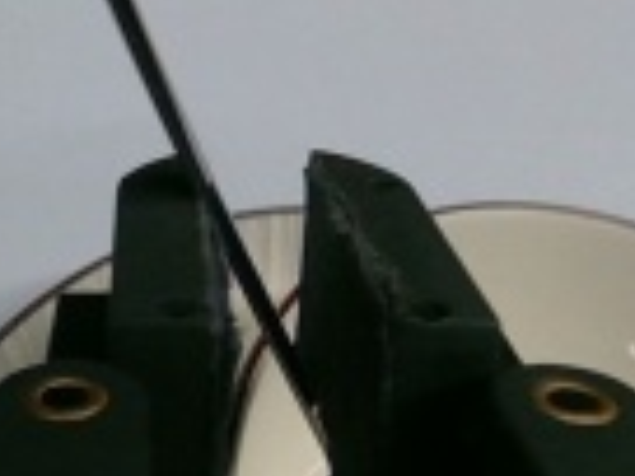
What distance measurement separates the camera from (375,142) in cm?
27.5

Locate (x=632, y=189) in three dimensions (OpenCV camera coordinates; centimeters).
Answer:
(8.6, -1.4, 29.7)

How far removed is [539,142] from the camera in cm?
29.9

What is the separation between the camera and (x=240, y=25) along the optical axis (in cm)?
28.7

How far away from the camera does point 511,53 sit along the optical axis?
32.4 centimetres

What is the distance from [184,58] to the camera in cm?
27.0

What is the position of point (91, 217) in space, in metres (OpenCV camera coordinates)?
(-0.051, -0.005, 0.223)

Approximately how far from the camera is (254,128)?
10.31 inches

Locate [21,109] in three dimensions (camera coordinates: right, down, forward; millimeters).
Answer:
(-72, -31, 237)

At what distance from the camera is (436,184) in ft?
0.891

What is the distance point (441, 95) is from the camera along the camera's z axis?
0.298 metres

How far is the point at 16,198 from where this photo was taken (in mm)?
219
